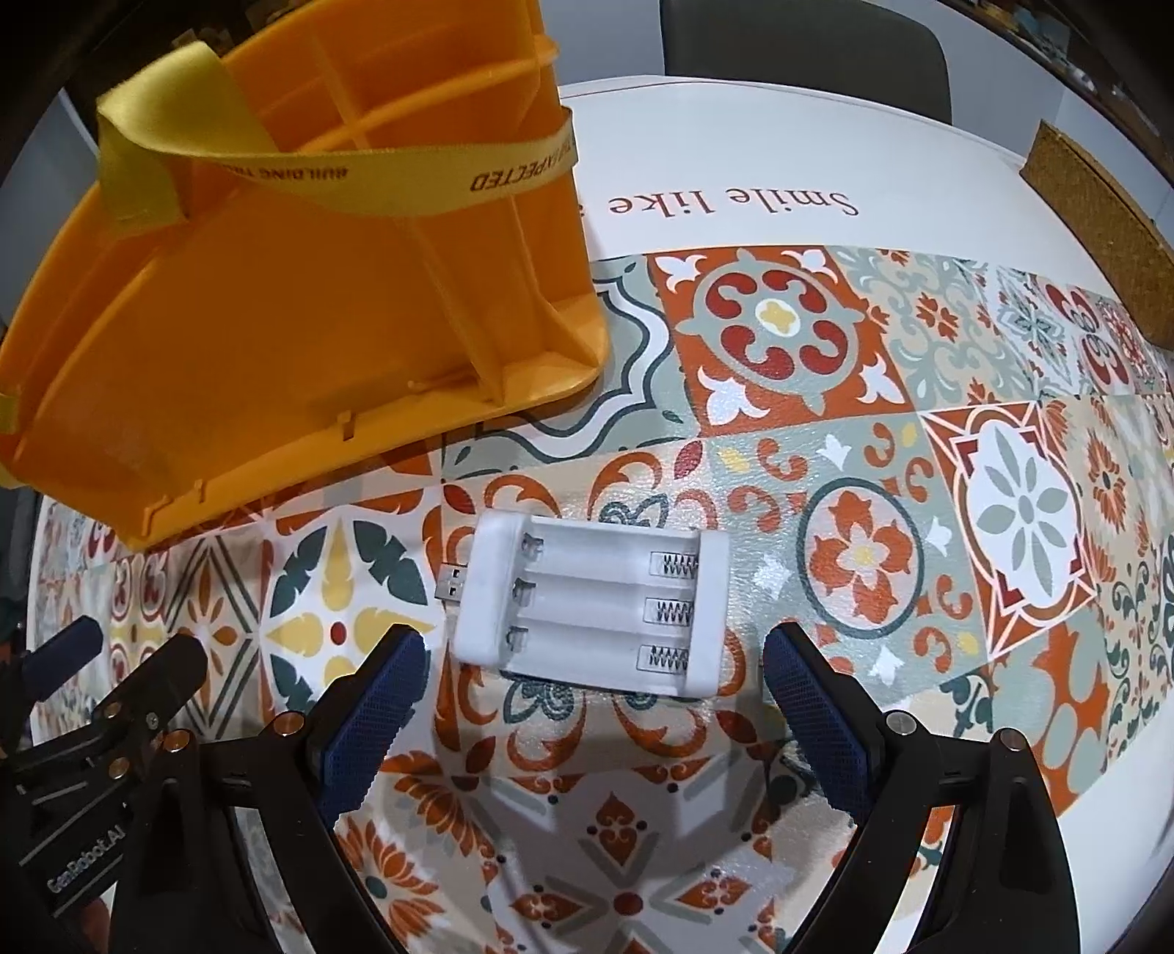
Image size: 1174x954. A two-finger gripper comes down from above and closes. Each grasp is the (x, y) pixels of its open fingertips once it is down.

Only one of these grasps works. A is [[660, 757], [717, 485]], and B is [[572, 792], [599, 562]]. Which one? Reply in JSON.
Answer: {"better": "A", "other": "finger_hits_object"}

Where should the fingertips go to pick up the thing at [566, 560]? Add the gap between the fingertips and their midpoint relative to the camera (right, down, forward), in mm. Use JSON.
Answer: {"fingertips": [[580, 722], [610, 493]], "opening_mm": 71, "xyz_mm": [0, 29, 132]}

